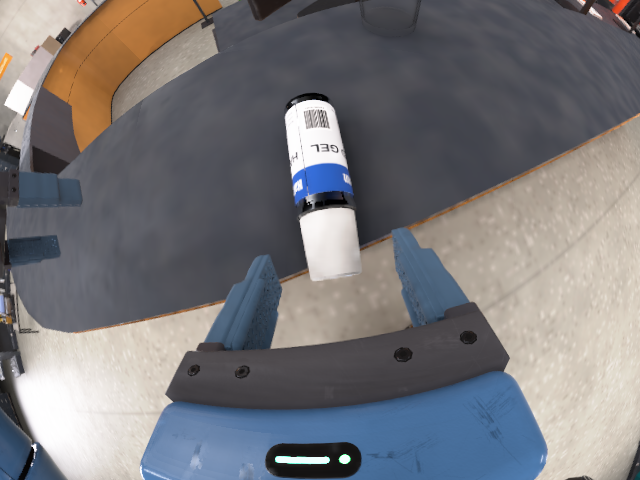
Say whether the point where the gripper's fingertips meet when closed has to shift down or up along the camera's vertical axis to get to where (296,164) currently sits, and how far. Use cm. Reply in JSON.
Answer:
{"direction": "up", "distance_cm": 6.7}

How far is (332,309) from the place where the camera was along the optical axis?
1230 millimetres

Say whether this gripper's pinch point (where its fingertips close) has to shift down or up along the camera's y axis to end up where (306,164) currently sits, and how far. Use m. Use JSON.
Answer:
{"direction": "up", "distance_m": 0.065}

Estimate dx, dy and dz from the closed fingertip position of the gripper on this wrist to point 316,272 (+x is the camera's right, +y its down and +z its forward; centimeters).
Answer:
(-1.1, 0.7, 0.7)

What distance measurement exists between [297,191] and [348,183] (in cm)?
3.6

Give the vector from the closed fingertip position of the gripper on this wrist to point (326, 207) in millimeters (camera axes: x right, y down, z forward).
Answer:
(-4, -36, 18)

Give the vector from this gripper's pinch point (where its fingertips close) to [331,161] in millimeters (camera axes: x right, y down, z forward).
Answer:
(-1, -67, 12)

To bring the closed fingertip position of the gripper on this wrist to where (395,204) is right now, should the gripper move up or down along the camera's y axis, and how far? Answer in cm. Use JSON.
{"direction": "up", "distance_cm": 4.2}

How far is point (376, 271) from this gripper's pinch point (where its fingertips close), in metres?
1.117

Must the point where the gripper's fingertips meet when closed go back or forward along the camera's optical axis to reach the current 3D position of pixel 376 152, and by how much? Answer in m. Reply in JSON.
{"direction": "forward", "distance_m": 0.051}

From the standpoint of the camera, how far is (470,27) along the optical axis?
8.41 inches

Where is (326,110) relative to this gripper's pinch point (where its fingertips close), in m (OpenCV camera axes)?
(-0.003, -0.114, 0.023)

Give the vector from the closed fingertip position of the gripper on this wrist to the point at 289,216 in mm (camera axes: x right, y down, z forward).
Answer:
(-34, -33, 54)

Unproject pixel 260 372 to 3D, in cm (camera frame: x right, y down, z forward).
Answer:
(-1.6, 3.6, 5.9)

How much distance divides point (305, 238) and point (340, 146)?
0.073m

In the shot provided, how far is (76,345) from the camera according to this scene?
5.005ft

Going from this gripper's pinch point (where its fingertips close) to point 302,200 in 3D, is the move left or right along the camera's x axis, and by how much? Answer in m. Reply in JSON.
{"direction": "left", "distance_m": 0.020}

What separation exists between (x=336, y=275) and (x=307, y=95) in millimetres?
139

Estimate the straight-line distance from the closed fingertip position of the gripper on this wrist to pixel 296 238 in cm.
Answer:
5.9

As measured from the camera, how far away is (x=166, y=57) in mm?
1911
